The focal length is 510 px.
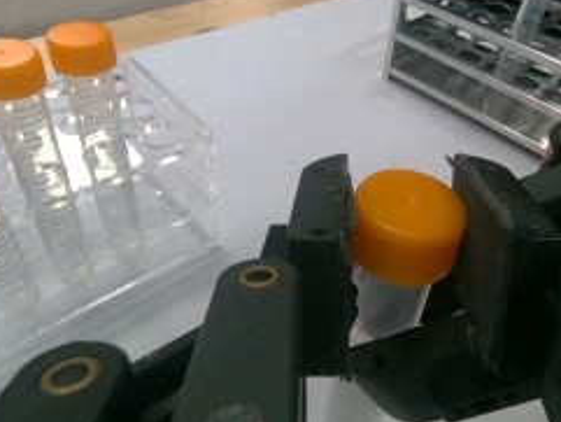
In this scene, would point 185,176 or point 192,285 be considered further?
point 192,285

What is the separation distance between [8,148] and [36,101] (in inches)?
0.82

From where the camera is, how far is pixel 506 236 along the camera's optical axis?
7.1cm

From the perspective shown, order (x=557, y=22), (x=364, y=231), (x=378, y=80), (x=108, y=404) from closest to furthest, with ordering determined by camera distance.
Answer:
(x=108, y=404)
(x=364, y=231)
(x=557, y=22)
(x=378, y=80)

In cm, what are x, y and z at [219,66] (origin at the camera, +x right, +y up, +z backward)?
(-4.7, 11.5, -40.6)

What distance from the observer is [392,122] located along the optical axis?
0.360m

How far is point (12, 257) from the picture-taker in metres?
0.206

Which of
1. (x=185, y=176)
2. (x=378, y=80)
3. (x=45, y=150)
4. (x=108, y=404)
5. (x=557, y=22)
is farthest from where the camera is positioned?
(x=378, y=80)

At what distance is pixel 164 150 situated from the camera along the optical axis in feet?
0.716

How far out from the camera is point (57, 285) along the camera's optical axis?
23.2cm

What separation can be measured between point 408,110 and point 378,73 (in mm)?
57

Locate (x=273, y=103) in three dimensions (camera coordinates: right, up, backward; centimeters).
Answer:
(-0.4, 7.9, -37.2)

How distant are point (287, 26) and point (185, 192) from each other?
0.925 ft

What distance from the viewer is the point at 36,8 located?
1.995 metres

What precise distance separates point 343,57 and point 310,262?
1.254 feet

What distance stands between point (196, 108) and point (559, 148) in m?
0.284

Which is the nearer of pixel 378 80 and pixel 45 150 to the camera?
pixel 45 150

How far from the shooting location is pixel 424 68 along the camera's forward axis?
388mm

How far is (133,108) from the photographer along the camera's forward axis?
0.235 m

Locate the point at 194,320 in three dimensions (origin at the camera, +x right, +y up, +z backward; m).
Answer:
(-0.038, -0.050, -0.240)

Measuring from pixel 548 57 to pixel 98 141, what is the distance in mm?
263

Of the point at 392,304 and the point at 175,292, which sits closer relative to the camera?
the point at 392,304

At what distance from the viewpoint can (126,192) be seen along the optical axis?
21.7 centimetres
